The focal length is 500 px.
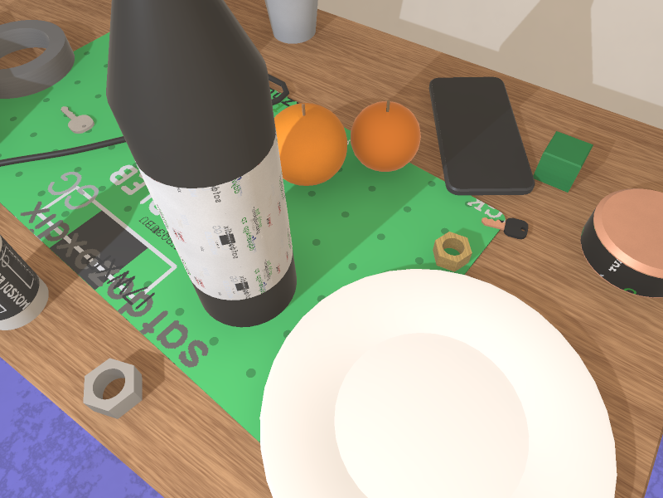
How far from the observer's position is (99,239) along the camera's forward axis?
419mm

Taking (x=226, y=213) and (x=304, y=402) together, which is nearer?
(x=226, y=213)

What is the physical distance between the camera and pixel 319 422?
1.052 feet

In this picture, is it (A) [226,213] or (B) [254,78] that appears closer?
(B) [254,78]

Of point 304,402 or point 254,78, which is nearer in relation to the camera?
point 254,78

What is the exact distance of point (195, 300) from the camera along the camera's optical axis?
0.383 m

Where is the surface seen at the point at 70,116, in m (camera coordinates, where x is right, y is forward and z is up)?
(-0.262, 0.506, 0.133)

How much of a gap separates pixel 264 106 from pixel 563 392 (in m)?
0.256

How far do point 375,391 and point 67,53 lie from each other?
49.1 centimetres

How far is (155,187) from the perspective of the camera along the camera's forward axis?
0.842ft

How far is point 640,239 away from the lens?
36.8cm

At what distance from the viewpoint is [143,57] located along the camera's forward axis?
7.97 inches

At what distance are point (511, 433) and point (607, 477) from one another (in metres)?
0.055

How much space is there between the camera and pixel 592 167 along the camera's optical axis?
0.459 m

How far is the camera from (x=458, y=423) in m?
0.322

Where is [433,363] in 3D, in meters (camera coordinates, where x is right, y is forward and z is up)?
(0.070, 0.346, -0.078)

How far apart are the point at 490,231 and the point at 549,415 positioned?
0.154 m

